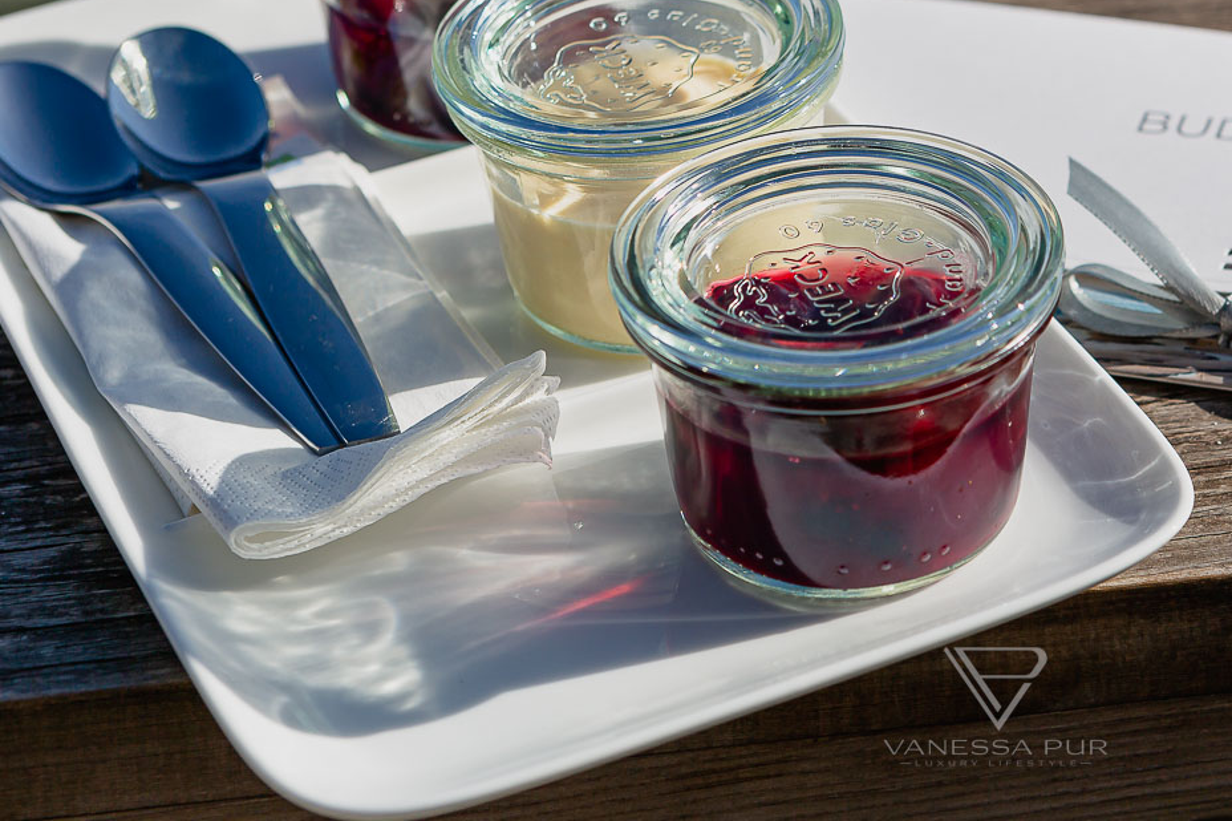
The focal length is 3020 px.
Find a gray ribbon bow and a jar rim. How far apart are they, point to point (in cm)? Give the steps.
Gray ribbon bow: pixel (1226, 311), depth: about 51.3 cm
Jar rim: pixel (821, 170), depth: about 47.6 cm
Offset in the image plane: about 7.1 cm
Depth offset = 51.3 - 47.6 = 3.7 cm
Distance = sqrt(offset in the image plane^2 + depth offset^2) = sqrt(7.1^2 + 3.7^2) = 8.0 cm
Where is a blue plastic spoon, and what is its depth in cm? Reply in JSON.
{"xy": [223, 164], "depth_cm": 53.9}
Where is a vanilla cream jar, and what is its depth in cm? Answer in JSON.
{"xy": [621, 93], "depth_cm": 50.1}
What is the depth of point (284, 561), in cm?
46.3
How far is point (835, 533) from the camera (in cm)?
44.7
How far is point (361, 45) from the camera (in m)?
0.558
